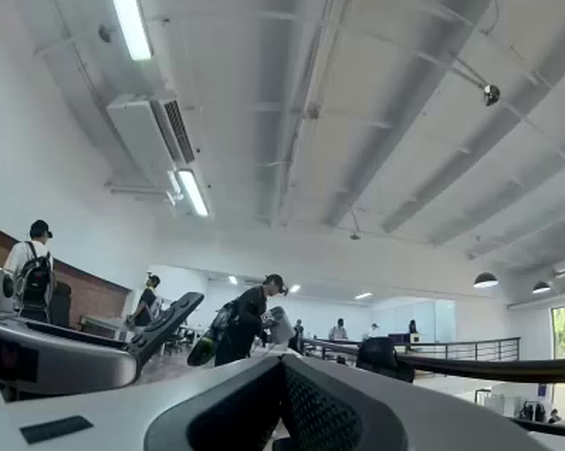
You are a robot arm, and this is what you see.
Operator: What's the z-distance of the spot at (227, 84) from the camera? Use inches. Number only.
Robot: 88.1
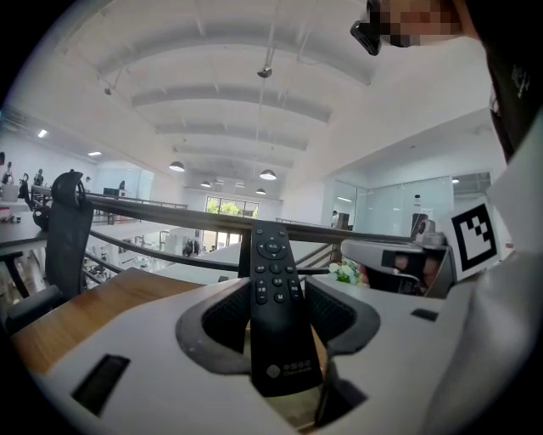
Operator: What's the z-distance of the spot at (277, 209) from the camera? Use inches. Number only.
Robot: 264.1
